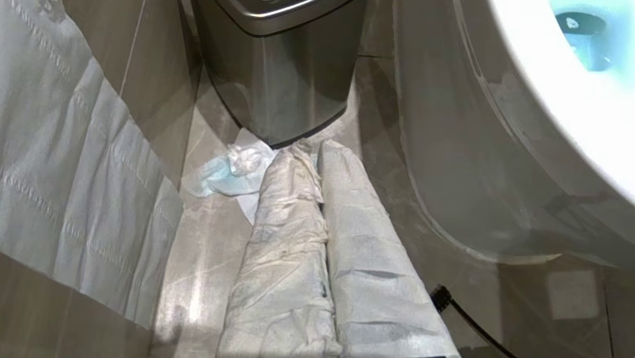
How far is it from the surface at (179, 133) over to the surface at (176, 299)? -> Roughly 0.257m.
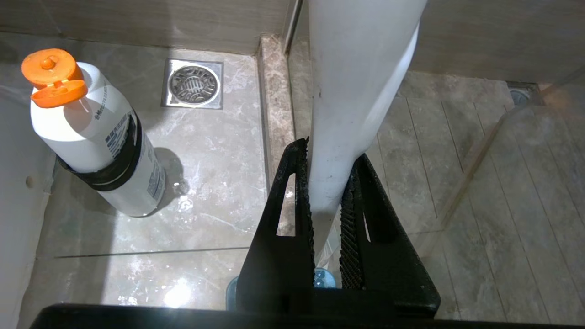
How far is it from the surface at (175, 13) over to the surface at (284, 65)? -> Roughly 0.195m.
